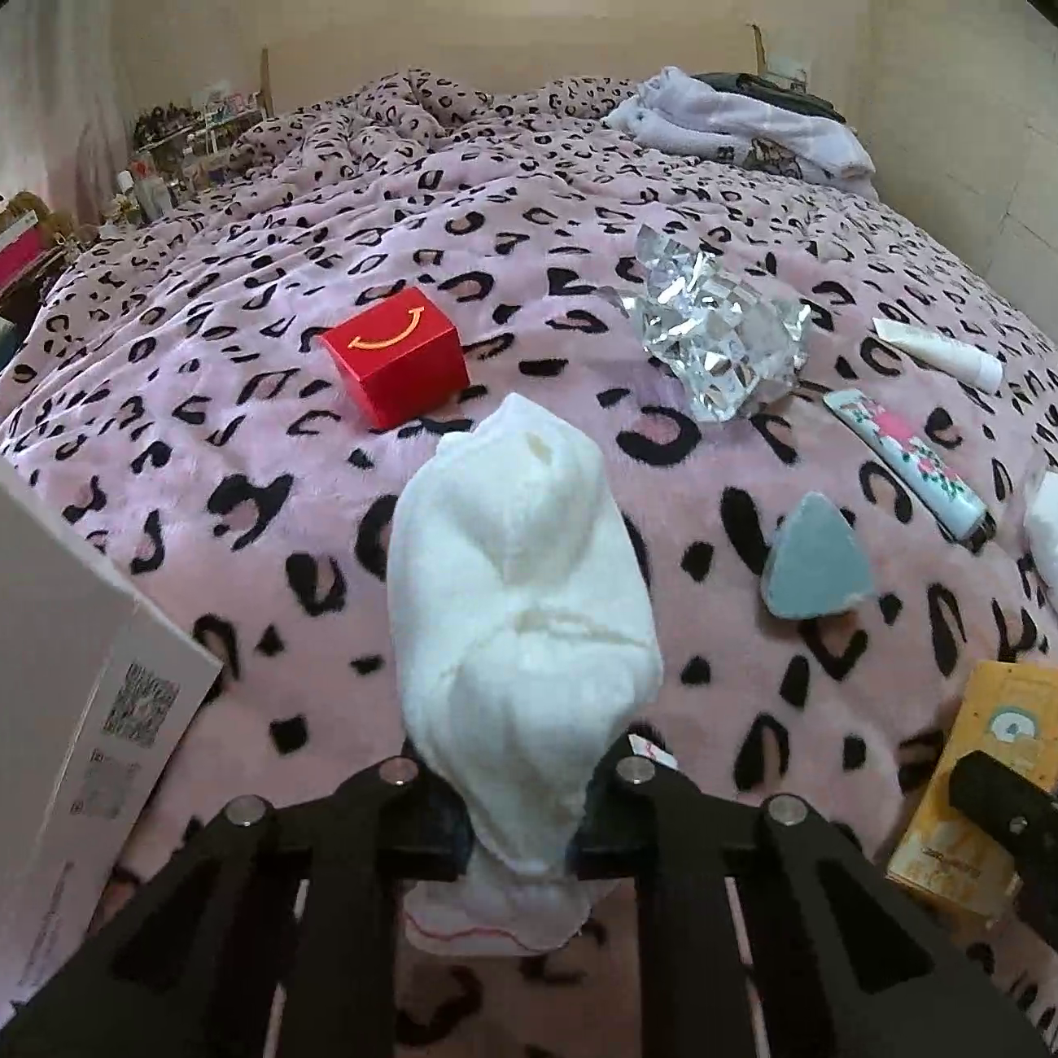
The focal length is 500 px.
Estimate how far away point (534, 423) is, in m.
0.09
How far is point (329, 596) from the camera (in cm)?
16.8
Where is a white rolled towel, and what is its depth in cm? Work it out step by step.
Pixel: (522, 587)
Edge pixels: (398, 690), (658, 639)
Size in the image = √((658 − 398)² + (690 − 639)²) = 265 px
Actual size ≈ 4.5 cm
Depth = focal length × actual size ÷ size in the image = 500 × 4.5 ÷ 265 = 8.5 cm
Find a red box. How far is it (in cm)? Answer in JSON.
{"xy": [396, 355], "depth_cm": 19.2}
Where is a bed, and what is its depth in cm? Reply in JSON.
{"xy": [220, 522], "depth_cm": 18.9}
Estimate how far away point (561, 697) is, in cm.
7.3
